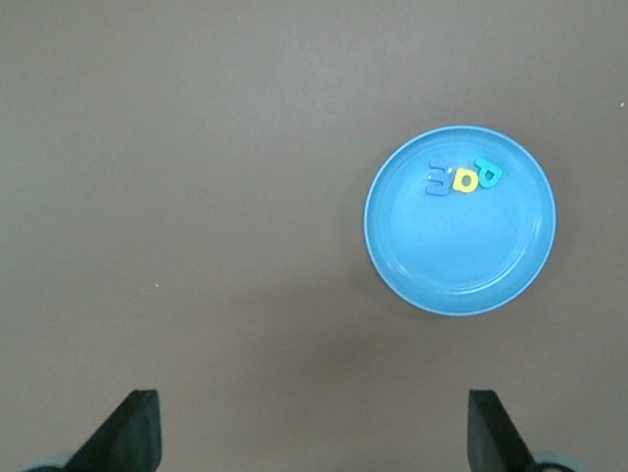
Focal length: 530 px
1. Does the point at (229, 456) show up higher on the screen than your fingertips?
No.
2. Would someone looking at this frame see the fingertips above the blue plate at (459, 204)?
No.
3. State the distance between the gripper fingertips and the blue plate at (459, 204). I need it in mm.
About 415 mm.
